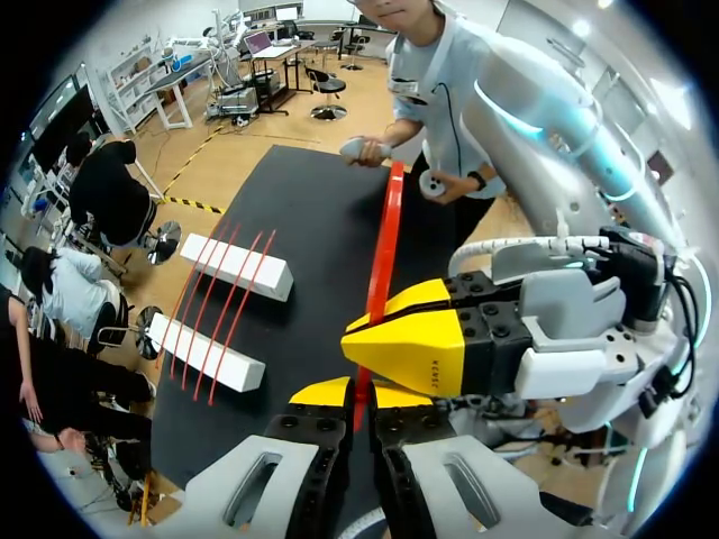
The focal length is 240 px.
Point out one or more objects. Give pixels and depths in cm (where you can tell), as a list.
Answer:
- white blocks [238, 266]: 45.2 cm
- red tape [384, 240]

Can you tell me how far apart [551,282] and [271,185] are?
2.498ft

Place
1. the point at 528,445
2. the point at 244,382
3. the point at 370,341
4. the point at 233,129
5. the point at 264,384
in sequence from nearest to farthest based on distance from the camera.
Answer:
1. the point at 370,341
2. the point at 244,382
3. the point at 264,384
4. the point at 528,445
5. the point at 233,129

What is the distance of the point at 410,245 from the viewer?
0.65m

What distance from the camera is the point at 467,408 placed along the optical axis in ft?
3.47

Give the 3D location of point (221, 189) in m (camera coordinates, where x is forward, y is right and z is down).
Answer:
(1.557, -1.144, -0.709)

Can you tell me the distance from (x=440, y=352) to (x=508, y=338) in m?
0.02

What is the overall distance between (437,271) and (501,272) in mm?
556

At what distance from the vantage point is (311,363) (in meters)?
0.51

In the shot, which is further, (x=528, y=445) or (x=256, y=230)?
(x=528, y=445)

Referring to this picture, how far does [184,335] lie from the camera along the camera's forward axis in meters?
0.38

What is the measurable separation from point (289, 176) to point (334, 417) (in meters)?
0.76

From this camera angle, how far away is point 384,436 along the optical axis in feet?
0.20

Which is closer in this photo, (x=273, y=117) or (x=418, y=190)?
(x=418, y=190)

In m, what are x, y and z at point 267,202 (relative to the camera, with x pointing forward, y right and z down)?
(0.643, -0.289, -0.224)

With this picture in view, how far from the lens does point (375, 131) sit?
1962 mm

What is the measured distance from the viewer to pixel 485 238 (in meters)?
1.67

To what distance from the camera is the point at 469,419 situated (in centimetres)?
100.8
